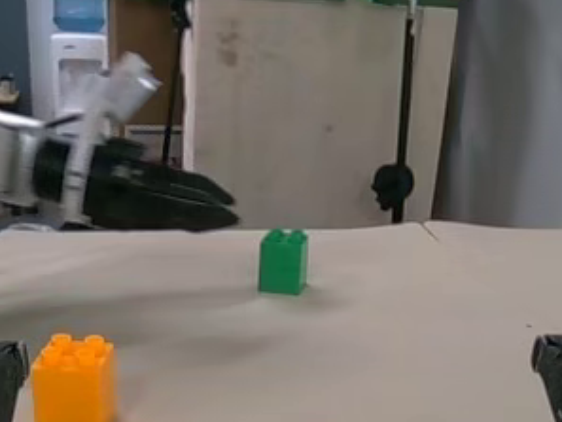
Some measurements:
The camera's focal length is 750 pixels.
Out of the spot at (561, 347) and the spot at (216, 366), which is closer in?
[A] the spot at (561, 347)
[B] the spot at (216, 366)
[A]
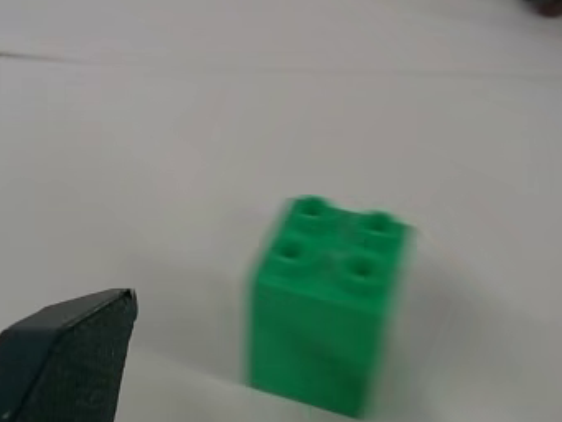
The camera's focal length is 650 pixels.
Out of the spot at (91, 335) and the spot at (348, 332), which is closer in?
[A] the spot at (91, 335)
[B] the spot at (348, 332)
[A]
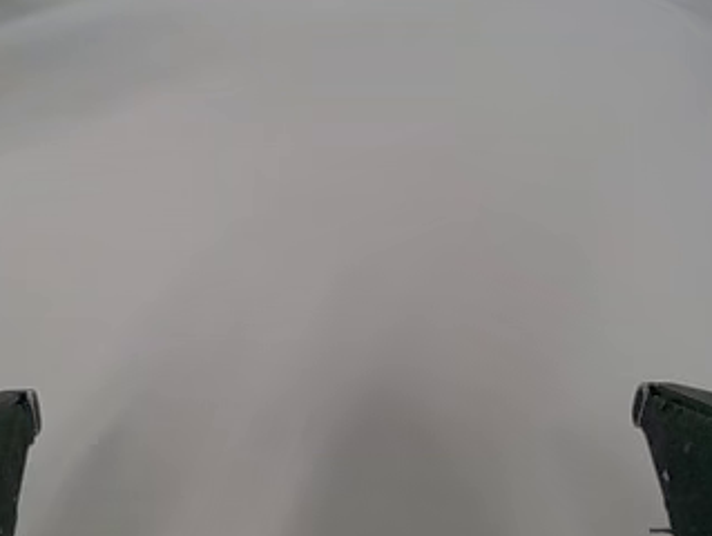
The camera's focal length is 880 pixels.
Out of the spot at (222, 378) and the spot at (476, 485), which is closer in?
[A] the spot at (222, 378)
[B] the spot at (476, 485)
[B]
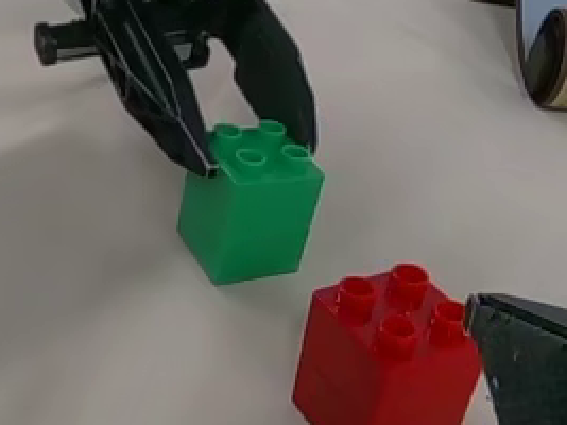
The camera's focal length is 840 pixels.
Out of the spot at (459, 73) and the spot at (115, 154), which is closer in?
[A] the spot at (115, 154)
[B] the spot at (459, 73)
[A]
